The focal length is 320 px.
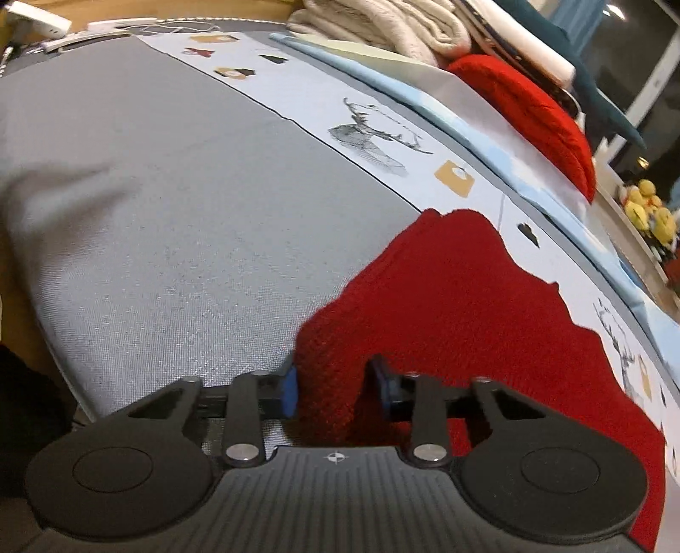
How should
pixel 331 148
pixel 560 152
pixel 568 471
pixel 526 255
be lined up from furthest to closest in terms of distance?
pixel 560 152
pixel 526 255
pixel 331 148
pixel 568 471

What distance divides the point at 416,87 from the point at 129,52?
681 mm

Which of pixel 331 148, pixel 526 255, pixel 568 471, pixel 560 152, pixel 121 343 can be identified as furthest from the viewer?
pixel 560 152

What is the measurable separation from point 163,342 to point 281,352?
0.229 feet

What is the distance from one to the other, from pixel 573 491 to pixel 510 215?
21.80 inches

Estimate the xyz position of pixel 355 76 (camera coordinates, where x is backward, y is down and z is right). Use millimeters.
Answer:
(-665, -515, 41)

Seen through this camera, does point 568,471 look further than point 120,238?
No

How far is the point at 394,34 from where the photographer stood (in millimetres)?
677

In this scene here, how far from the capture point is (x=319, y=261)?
24.0 centimetres

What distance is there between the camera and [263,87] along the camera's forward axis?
0.418 meters

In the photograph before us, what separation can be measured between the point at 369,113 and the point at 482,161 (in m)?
0.307

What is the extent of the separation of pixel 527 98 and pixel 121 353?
3.060 feet

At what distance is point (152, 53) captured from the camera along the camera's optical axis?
387mm

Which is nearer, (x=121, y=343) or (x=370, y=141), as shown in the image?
(x=121, y=343)

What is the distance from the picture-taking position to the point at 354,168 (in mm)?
353

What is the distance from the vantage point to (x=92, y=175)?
199 millimetres

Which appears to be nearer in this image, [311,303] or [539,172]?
[311,303]

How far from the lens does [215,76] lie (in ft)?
1.278

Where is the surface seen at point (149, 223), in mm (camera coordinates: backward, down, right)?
(-198, -45, -137)

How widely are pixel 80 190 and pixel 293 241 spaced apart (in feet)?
0.617

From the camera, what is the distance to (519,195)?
24.58 inches

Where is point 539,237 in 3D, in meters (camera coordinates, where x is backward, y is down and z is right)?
(-0.511, -0.091, 0.380)

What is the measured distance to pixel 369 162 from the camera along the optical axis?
378 millimetres
